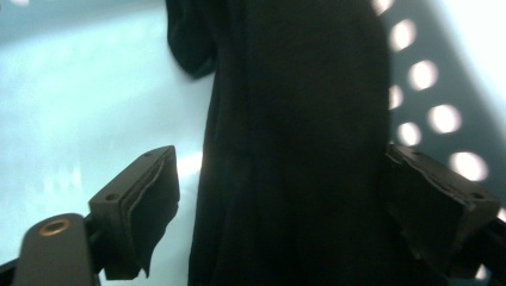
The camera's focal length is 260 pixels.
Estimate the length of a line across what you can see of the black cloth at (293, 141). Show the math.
Actual size ~ 8.0 cm
Edges: (204, 149), (387, 134)
Size in pixels = sqrt((387 - 204)**2 + (149 - 134)**2) = 184 px
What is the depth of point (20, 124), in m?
0.15
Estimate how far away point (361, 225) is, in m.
0.09
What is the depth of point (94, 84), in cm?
15.3
